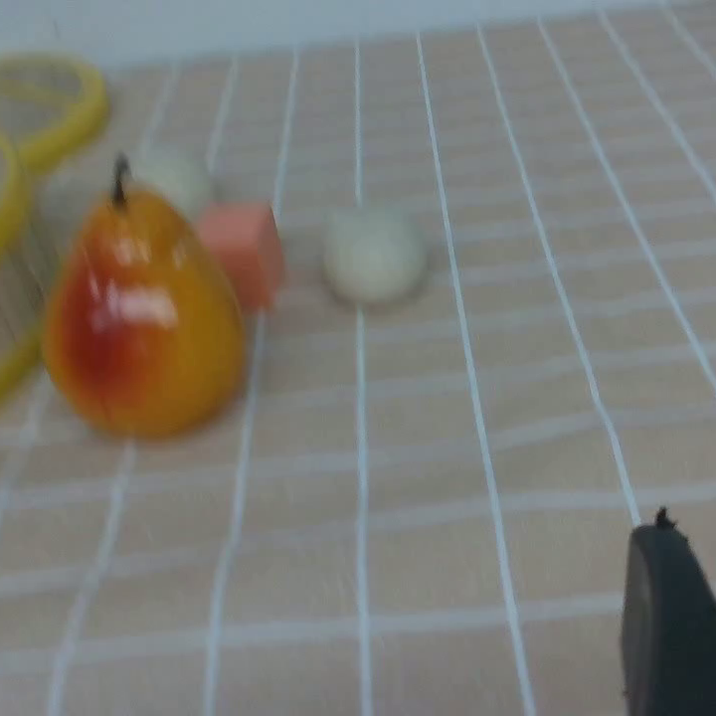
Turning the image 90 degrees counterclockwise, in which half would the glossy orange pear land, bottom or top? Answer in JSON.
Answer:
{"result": "bottom"}
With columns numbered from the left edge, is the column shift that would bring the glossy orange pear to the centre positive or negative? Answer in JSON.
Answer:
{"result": "positive"}
